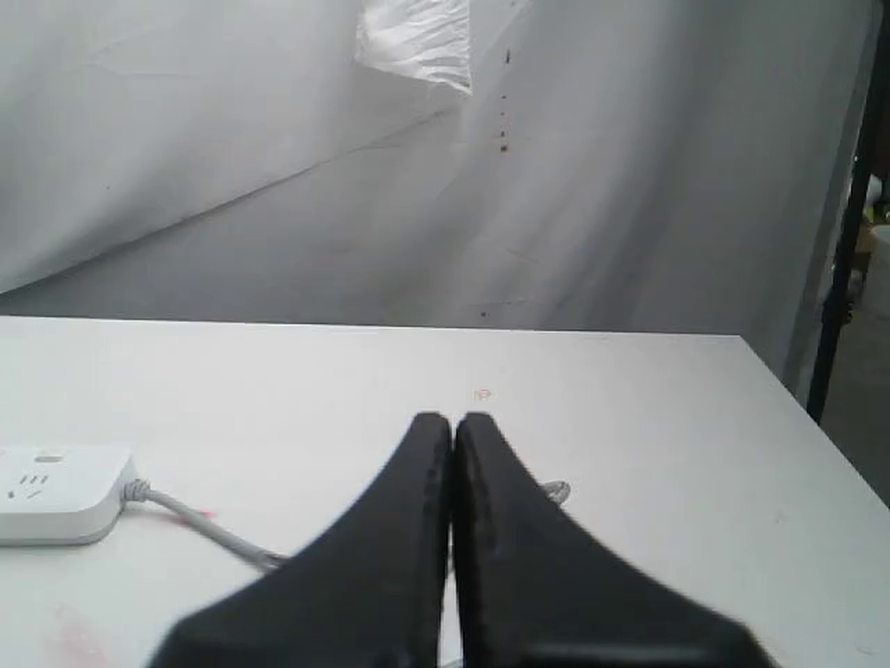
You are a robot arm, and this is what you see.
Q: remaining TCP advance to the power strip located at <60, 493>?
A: Close to 9.9 inches.
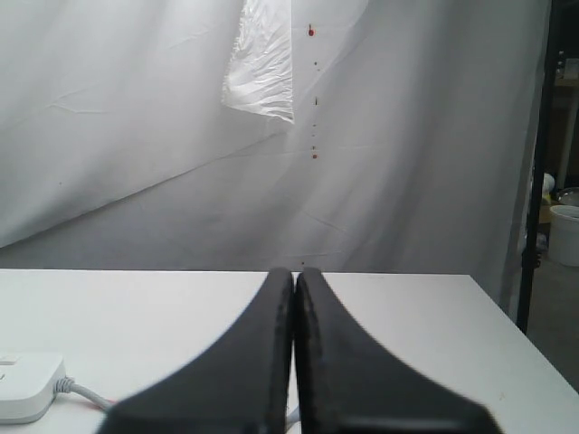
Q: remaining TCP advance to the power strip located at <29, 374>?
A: Close to 9.0 inches.
